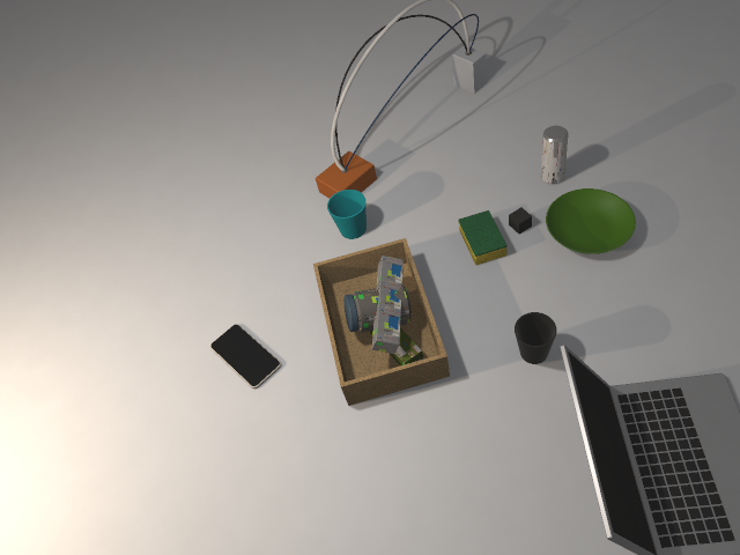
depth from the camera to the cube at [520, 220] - 1.44m
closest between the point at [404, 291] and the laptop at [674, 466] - The laptop at [674, 466]
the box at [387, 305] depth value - 1.29m
